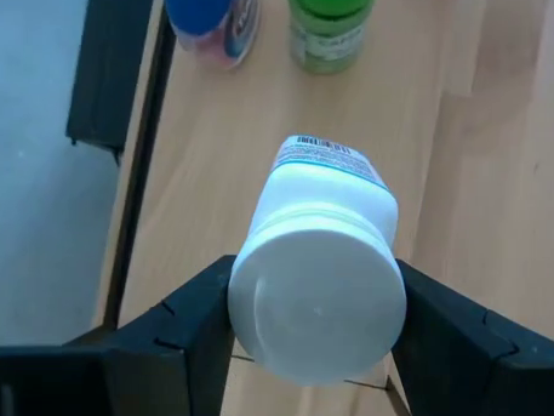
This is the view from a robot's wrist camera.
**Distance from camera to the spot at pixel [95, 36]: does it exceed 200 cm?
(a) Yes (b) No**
b

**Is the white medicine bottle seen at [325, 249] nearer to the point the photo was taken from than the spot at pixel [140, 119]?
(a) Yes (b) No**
a

